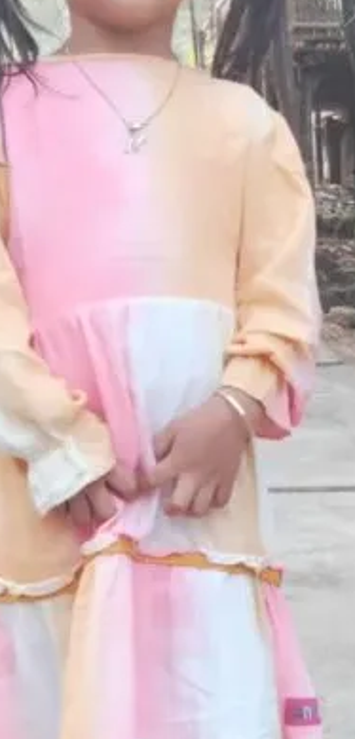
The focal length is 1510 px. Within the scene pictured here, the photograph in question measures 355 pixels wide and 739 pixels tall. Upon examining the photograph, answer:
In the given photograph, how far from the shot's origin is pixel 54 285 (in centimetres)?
151

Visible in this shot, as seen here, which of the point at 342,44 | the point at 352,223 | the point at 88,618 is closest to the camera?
the point at 88,618

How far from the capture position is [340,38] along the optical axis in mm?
14804

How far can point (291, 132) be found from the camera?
1676mm

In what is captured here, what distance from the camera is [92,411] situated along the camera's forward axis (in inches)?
58.1

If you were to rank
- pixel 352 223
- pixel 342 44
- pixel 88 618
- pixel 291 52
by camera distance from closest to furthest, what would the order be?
pixel 88 618 → pixel 291 52 → pixel 352 223 → pixel 342 44

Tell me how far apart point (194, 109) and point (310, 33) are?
537 inches

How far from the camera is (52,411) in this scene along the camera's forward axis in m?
1.42

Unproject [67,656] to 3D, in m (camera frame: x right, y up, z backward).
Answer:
(-0.11, -0.28, -1.49)

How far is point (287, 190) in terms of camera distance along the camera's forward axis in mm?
1590

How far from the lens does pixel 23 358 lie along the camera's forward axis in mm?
1440

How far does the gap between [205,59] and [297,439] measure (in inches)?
142

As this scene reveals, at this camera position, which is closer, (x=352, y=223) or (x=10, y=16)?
(x=10, y=16)

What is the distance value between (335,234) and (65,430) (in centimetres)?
1087

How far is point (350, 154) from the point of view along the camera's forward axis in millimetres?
21411

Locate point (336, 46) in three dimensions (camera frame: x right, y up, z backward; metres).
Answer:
(1.55, 3.13, -14.97)

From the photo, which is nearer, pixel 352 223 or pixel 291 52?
pixel 291 52

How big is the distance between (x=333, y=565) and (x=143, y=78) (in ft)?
7.38

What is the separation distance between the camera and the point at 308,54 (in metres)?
15.0

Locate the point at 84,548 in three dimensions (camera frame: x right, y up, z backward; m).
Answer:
(-0.09, -0.17, -1.47)

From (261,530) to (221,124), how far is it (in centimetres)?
42

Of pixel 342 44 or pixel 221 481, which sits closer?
pixel 221 481

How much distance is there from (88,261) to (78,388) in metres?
0.13
